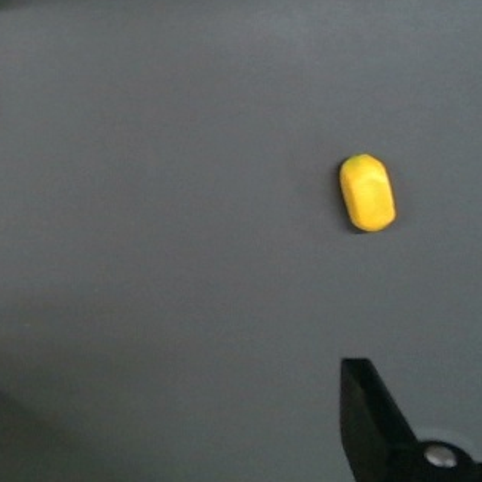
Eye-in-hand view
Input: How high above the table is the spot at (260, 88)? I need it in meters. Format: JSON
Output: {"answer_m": 0.000}
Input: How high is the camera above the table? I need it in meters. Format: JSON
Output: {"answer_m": 0.629}
